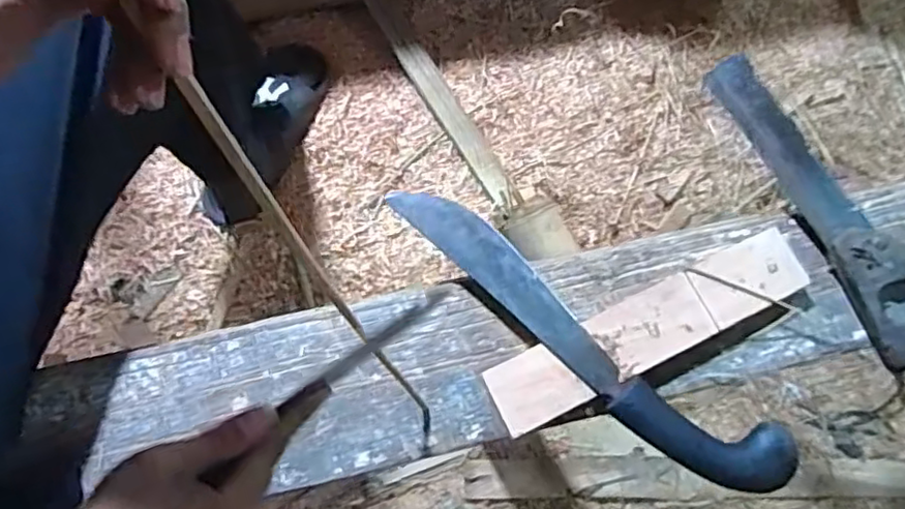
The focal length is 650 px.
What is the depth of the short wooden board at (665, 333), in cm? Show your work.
Edges: (495, 406), (792, 248)
Physical size ≈ 26.6 cm
Size in pixels = √((792 − 495)² + (406 − 248)²) = 336 px
Distance from the camera = focal length × physical size / size in pixels = 650 × 26.6 / 336 = 51.5 cm
